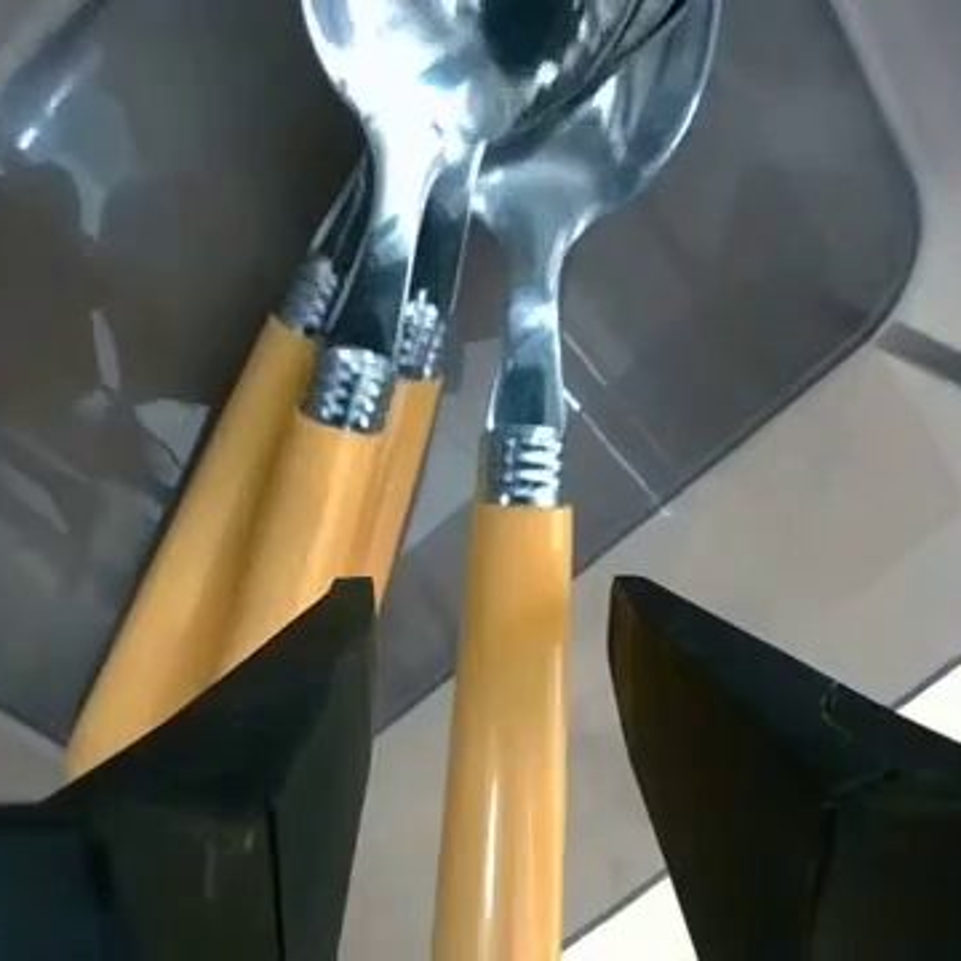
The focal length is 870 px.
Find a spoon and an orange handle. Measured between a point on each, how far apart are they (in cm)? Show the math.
Spoon: pixel (551, 185), depth ≈ 11.7 cm
Orange handle: pixel (503, 828), depth ≈ 11.7 cm
Offset across the image ≈ 8.7 cm
Depth offset = 11.7 - 11.7 = 0.0 cm
Distance = √(offset across the image² + depth offset²) = √(8.7² + 0.0²) = 8.7 cm
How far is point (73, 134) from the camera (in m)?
0.122
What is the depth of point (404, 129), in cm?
11.1
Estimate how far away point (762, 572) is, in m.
0.184
